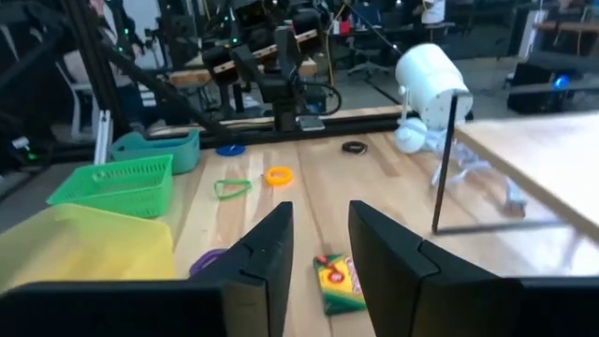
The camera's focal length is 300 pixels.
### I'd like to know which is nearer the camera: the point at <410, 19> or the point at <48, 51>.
The point at <48, 51>.

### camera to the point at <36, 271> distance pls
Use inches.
14.1 inches.

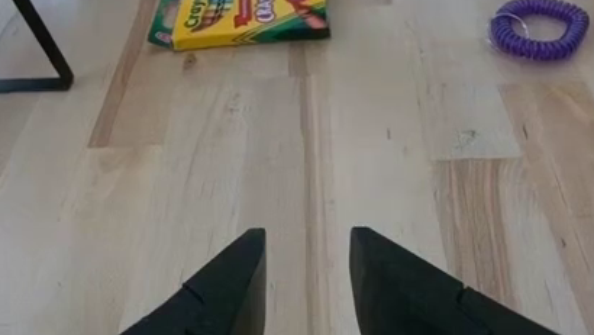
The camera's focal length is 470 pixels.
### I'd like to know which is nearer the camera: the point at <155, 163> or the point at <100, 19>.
The point at <155, 163>.

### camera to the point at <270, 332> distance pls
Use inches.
7.1 inches.

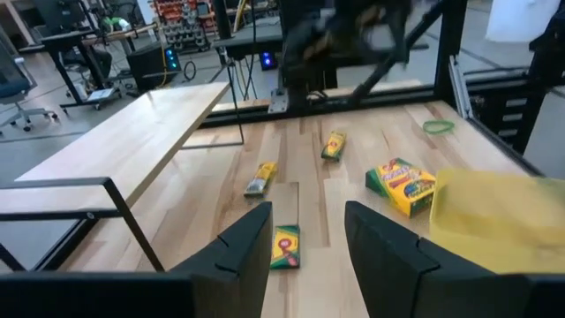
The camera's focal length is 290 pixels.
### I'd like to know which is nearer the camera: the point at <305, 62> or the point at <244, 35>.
The point at <305, 62>.

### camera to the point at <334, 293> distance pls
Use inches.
12.9 inches.

